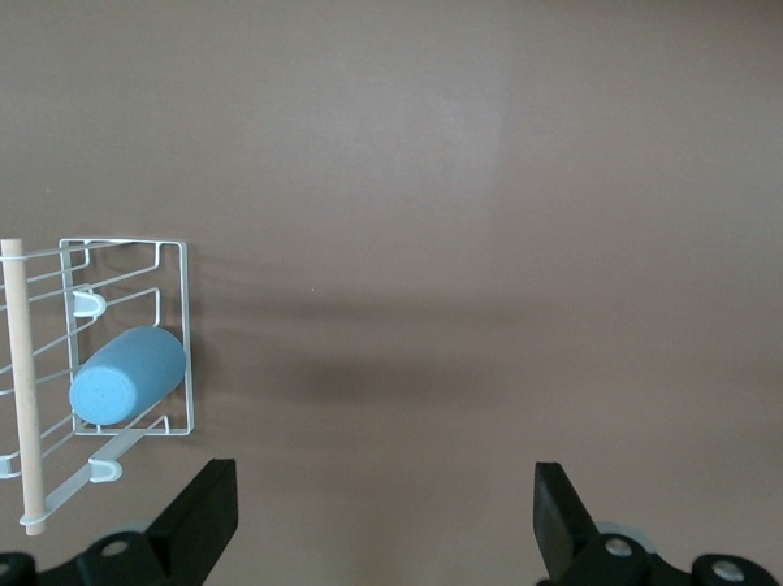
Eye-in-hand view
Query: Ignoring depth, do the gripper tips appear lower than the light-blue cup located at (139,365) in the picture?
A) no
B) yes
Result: B)
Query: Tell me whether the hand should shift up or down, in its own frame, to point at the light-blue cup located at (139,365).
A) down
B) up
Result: A)
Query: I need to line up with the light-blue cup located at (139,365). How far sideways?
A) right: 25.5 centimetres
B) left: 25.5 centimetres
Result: B)
